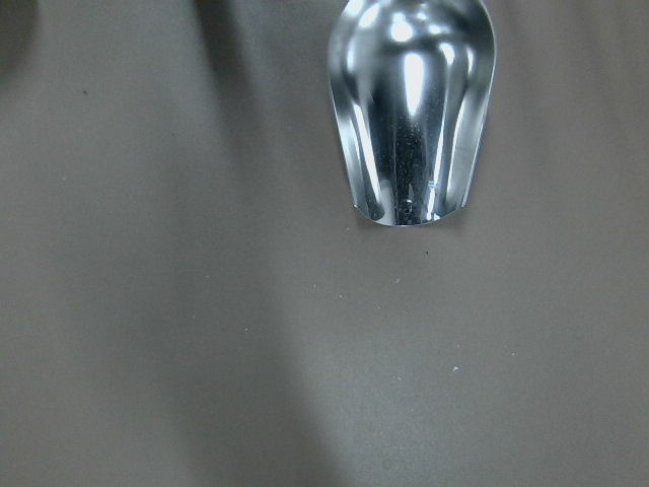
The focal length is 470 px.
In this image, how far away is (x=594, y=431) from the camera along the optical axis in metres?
0.315

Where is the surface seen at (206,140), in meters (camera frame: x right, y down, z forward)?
(-0.079, -0.067, 0.311)

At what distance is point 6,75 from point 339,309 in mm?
272

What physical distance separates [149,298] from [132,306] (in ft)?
0.042

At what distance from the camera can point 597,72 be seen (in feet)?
1.006

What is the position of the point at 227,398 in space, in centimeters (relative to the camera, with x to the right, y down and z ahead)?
(-6.6, 10.5, 31.7)

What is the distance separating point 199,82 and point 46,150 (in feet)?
0.368

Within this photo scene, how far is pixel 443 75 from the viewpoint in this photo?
0.276 m

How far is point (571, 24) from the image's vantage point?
306 mm

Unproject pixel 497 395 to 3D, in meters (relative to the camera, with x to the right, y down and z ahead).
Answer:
(0.115, 0.103, 0.314)

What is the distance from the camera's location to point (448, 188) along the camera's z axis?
29.5 centimetres

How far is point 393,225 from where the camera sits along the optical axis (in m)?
0.312

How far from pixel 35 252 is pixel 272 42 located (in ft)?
0.693

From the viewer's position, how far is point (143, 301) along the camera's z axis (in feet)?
1.034

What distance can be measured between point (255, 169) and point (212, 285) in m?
0.082

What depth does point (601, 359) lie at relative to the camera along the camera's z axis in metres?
0.313

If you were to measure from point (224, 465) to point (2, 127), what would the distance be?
0.272 metres

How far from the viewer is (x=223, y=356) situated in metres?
0.316
